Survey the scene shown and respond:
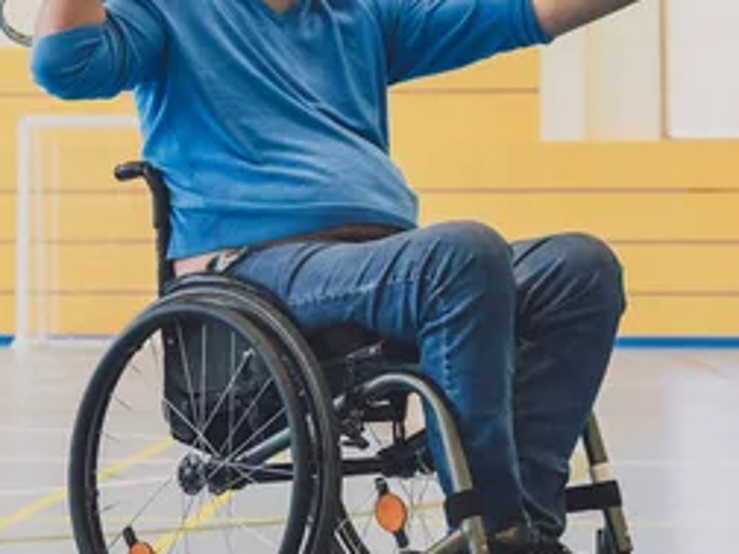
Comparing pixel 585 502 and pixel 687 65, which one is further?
pixel 687 65

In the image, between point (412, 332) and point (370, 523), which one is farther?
point (370, 523)

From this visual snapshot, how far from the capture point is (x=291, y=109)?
7.57 feet

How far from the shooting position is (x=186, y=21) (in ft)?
7.58

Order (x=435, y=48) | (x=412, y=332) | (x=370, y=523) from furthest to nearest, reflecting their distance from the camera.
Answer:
1. (x=370, y=523)
2. (x=435, y=48)
3. (x=412, y=332)

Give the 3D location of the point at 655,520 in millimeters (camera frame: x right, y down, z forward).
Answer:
(573, 487, 3437)

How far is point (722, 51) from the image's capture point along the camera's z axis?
10.6 metres

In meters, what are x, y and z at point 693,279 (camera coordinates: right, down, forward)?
(2.01, 0.02, 10.56)

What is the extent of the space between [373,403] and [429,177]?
28.1 feet

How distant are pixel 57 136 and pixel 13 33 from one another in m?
8.39

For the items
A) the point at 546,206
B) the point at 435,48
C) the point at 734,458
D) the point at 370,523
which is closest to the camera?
the point at 435,48

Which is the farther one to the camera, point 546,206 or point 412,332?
point 546,206

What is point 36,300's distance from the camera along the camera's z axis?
35.4ft

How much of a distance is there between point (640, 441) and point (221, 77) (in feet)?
9.69

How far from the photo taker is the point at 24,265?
33.8 feet

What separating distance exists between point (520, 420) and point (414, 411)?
12.8ft

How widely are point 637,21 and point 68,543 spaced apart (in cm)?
797

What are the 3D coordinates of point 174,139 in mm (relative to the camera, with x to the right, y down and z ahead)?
(-262, -186, 2322)

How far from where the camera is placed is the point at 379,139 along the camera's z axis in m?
2.43

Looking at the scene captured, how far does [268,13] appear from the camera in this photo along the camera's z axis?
239 centimetres

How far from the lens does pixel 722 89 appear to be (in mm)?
10579

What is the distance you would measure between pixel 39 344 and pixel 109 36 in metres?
8.60

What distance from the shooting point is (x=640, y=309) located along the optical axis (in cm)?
1061
